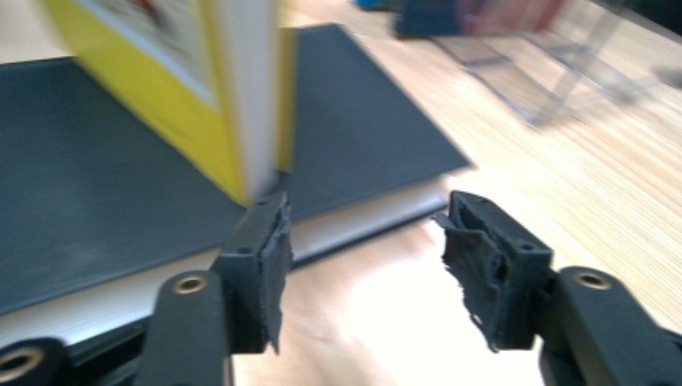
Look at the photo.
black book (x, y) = [121, 184]
